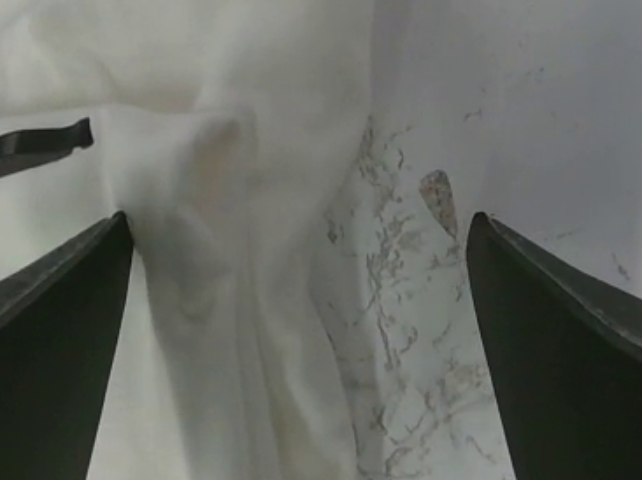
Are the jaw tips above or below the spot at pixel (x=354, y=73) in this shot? Below
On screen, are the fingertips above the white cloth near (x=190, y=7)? No
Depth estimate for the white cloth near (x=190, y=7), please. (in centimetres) Approx. 15.1cm
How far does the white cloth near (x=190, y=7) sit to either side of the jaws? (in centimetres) Left: 2.3cm
